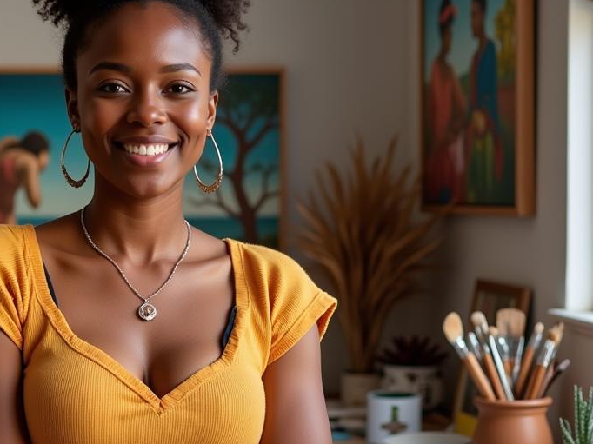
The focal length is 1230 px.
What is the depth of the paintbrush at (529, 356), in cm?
268.9
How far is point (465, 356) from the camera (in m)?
2.695
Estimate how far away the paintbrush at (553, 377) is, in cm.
268.4
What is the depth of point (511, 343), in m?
2.988
